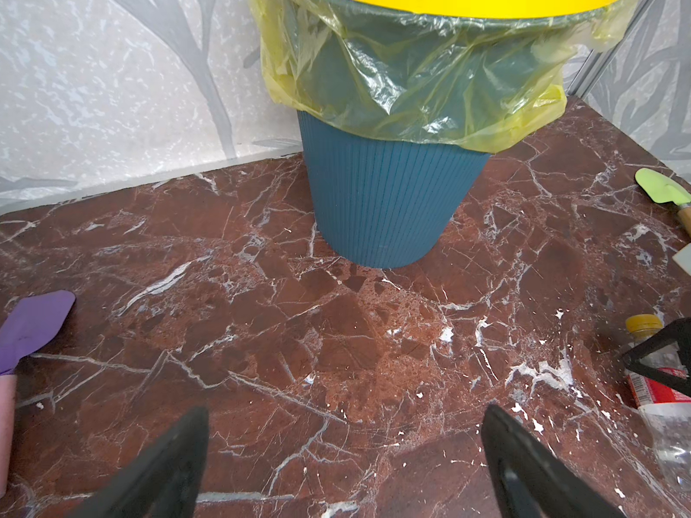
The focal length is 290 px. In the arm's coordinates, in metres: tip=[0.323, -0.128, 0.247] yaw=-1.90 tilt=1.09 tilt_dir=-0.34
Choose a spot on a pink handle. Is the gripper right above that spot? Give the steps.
Pink handle: pixel (2, 411)
Going straight down, the gripper lands at: (335, 462)
Gap right in the image ≈ -0.319 m
Gap up in the image ≈ 0.039 m
Image right, in the arm's axes = (cos(yaw), sin(yaw)) = (cos(-1.90), sin(-1.90)) = (-0.323, -0.946)
Image up, in the arm's axes = (-sin(yaw), cos(yaw)) = (0.946, -0.323)
Move = gap right × image right + gap up × image up = -0.319 × (-0.323, -0.946) + 0.039 × (0.946, -0.323) = (0.140, 0.289) m
New position = tip + move = (0.323, -0.128) + (0.140, 0.289) = (0.463, 0.161) m
Length of the move = √(0.140² + 0.289²) = 0.321 m
Lined up (within 0.02 m)? 0.321 ≥ 0.02, so no
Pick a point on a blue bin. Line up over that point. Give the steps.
Blue bin: pixel (391, 189)
Going straight down, the gripper lands at: (335, 462)
Gap right in the image ≈ 0.047 m
Gap up in the image ≈ 0.193 m
Image right, in the arm's axes = (cos(yaw), sin(yaw)) = (cos(-1.90), sin(-1.90)) = (-0.323, -0.946)
Image up, in the arm's axes = (-sin(yaw), cos(yaw)) = (0.946, -0.323)
Move = gap right × image right + gap up × image up = 0.047 × (-0.323, -0.946) + 0.193 × (0.946, -0.323) = (0.167, -0.107) m
New position = tip + move = (0.323, -0.128) + (0.167, -0.107) = (0.490, -0.235) m
Length of the move = √(0.167² + (-0.107)²) = 0.198 m
Lined up already (within 0.02 m)? 0.198 ≥ 0.02, so no
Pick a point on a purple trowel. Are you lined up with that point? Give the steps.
Purple trowel: pixel (33, 322)
Going straight down, the gripper lands at: (335, 462)
Gap right in the image ≈ -0.346 m
Gap up in the image ≈ 0.126 m
Image right, in the arm's axes = (cos(yaw), sin(yaw)) = (cos(-1.90), sin(-1.90)) = (-0.323, -0.946)
Image up, in the arm's axes = (-sin(yaw), cos(yaw)) = (0.946, -0.323)
Move = gap right × image right + gap up × image up = -0.346 × (-0.323, -0.946) + 0.126 × (0.946, -0.323) = (0.231, 0.287) m
New position = tip + move = (0.323, -0.128) + (0.231, 0.287) = (0.554, 0.159) m
Length of the move = √(0.231² + 0.287²) = 0.368 m
Lined up (within 0.02 m)? 0.368 ≥ 0.02, so no
